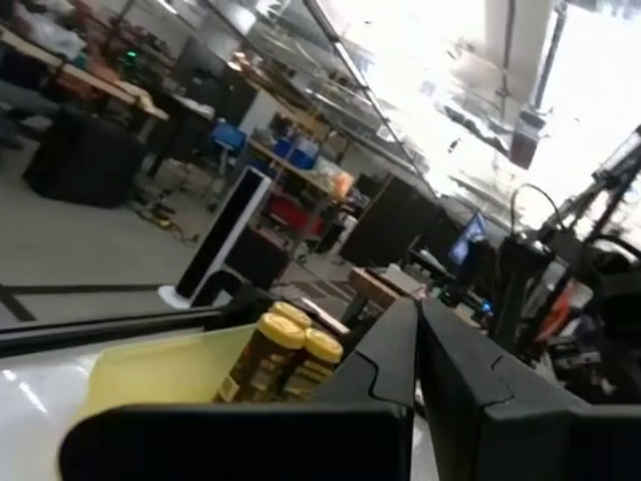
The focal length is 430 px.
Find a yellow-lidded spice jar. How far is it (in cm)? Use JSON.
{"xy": [250, 382], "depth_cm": 42.9}
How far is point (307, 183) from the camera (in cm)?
471.0
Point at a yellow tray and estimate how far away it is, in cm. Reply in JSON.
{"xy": [170, 369], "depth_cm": 40.1}
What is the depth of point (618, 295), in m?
0.48
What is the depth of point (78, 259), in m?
2.39
